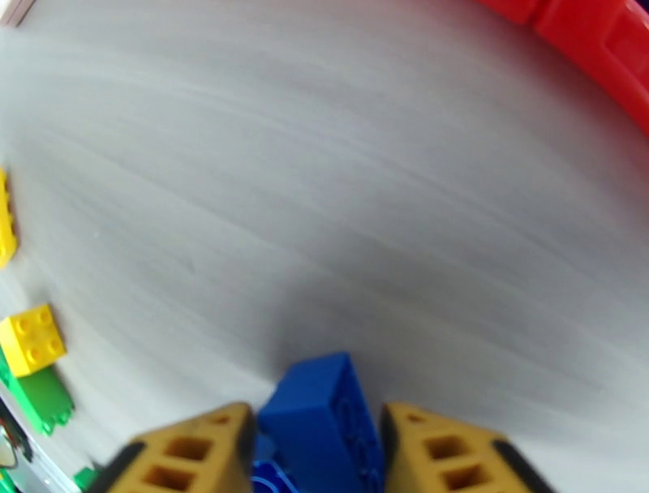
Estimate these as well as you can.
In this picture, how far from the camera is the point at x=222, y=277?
108 millimetres

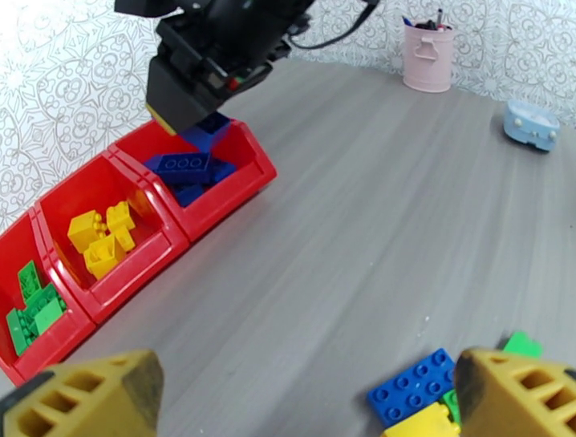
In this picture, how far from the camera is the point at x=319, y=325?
257 millimetres

